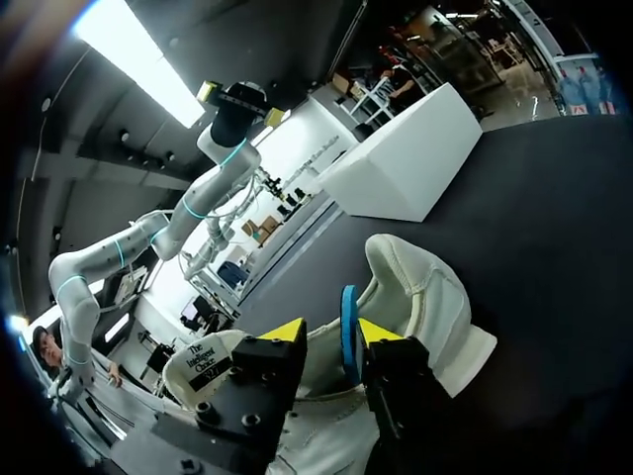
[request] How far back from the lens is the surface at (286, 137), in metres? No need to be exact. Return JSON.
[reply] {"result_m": 4.26}
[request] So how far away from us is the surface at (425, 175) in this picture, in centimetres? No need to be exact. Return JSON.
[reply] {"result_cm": 30}
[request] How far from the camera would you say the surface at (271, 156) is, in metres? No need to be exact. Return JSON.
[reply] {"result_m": 4.28}
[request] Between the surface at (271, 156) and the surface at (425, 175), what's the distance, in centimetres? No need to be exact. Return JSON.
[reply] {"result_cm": 464}
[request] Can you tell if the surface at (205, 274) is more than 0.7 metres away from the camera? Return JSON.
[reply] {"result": true}
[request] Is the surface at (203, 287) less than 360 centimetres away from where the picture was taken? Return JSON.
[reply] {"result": true}
